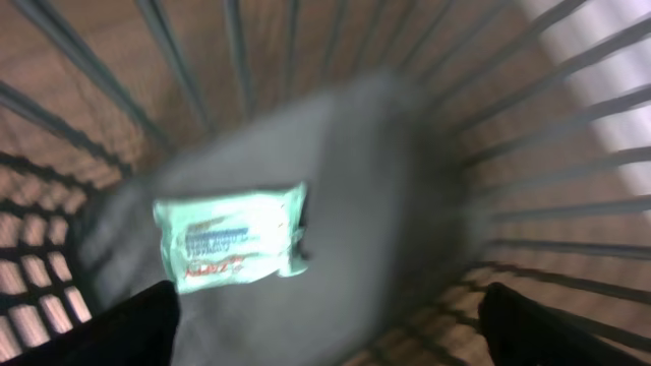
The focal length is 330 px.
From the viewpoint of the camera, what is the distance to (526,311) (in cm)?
7.4

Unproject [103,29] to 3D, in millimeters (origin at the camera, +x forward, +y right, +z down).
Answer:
(138, -95, -65)

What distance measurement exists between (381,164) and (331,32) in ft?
0.459

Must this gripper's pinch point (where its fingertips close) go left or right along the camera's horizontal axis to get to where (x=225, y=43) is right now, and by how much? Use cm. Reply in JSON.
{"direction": "left", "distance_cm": 5.8}

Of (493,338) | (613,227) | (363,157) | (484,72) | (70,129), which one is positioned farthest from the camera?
(363,157)

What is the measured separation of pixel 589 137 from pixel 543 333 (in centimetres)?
21.7

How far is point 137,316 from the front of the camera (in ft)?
0.250

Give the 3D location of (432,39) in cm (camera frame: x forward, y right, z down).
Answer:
(29.5, 9.4, -13.0)

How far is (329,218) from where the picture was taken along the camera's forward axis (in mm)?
313

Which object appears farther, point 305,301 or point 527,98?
point 305,301

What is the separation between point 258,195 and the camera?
298mm

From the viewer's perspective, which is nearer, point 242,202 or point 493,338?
point 493,338

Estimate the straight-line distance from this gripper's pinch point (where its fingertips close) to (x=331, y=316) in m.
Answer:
0.222

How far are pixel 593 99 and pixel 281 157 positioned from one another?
0.791 ft

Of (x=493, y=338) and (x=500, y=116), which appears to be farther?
(x=500, y=116)

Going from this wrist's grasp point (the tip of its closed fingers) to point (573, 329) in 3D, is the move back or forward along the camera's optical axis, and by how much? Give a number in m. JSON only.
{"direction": "back", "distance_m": 0.029}

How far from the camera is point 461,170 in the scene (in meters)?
0.346

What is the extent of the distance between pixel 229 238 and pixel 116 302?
101 millimetres

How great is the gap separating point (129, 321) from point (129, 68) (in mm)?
142

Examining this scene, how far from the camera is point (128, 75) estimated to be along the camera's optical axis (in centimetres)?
17.1

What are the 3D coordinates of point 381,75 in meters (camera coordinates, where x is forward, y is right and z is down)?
(0.344, 0.056, -0.112)

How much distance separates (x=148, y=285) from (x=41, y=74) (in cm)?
18.9

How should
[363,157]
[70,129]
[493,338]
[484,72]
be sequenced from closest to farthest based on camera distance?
[493,338], [70,129], [484,72], [363,157]

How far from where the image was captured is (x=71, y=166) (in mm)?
221

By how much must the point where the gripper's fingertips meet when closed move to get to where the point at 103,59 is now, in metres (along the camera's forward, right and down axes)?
(0.057, -0.104, -0.092)

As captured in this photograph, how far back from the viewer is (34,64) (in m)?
0.136

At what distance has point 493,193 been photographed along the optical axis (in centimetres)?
32.6
